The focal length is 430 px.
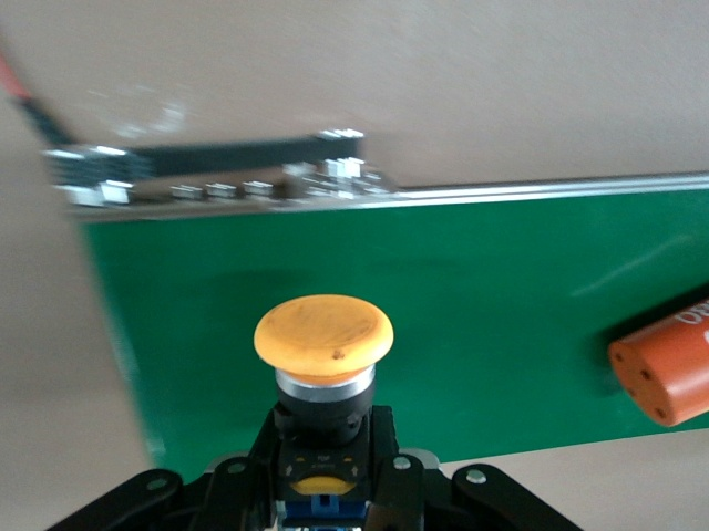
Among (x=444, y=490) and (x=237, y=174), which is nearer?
(x=444, y=490)

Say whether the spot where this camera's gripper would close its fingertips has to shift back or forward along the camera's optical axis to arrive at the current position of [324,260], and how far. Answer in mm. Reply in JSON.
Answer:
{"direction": "forward", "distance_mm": 21}

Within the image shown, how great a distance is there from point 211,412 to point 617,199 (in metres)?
0.21

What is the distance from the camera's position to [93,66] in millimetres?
205

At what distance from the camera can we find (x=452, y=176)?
25.1 cm

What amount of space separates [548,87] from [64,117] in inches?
10.08

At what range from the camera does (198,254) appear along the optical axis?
0.18m

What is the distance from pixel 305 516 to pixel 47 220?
0.21m

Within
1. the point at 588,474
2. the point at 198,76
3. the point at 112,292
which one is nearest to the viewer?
the point at 112,292

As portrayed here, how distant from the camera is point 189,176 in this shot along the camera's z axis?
17.9cm

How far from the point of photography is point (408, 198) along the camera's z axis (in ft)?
0.60

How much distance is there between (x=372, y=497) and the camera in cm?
10.3

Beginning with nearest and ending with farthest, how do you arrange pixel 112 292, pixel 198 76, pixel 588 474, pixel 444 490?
pixel 444 490 < pixel 112 292 < pixel 198 76 < pixel 588 474

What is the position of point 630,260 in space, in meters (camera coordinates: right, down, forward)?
(0.131, -0.005, 0.205)

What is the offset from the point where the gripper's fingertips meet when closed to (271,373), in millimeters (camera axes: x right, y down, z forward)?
(-31, -13, 40)

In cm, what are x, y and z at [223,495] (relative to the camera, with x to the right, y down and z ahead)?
(-3.1, 5.2, 9.9)

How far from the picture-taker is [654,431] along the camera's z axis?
0.25 m

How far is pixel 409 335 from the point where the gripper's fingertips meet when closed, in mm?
61

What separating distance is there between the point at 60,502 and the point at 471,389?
304mm

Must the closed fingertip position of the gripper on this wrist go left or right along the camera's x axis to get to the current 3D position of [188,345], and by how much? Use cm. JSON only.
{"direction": "left", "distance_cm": 6.6}

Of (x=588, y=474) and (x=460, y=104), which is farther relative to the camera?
(x=588, y=474)

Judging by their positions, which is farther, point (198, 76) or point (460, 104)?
point (460, 104)

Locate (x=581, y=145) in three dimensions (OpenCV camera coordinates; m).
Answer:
(0.133, -0.075, 0.255)

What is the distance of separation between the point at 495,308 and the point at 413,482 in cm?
11.6

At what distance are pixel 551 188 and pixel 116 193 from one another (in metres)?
0.18

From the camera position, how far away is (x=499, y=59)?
22.9 centimetres

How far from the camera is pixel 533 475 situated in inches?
14.24
